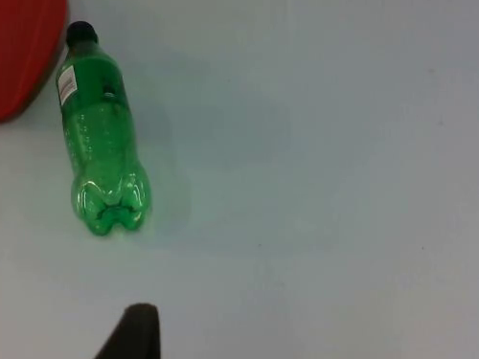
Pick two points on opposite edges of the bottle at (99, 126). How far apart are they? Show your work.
Physical size: about 5.8 cm
Edge pixels: (63, 131), (132, 122)
Size in pixels = sqrt((132 - 63)^2 + (131 - 122)^2) = 70 px
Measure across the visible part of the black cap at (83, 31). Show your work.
Physical size: about 2.8 cm
Edge pixels: (66, 35), (94, 30)
Size in pixels = sqrt((94 - 66)^2 + (35 - 30)^2) = 28 px
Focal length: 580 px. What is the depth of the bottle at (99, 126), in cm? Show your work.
Depth = focal length * physical size / size in pixels = 580 * 5.8 / 70 = 48.1 cm
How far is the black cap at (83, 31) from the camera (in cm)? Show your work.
Depth = focal length * physical size / size in pixels = 580 * 2.8 / 28 = 58.0 cm
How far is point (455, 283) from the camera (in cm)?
44.3
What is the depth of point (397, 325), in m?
0.423
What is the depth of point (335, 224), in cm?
47.9
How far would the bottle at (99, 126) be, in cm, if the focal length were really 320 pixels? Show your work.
Depth = focal length * physical size / size in pixels = 320 * 5.8 / 70 = 26.5 cm
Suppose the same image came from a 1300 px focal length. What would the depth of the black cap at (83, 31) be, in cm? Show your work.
Depth = focal length * physical size / size in pixels = 1300 * 2.8 / 28 = 130.0 cm
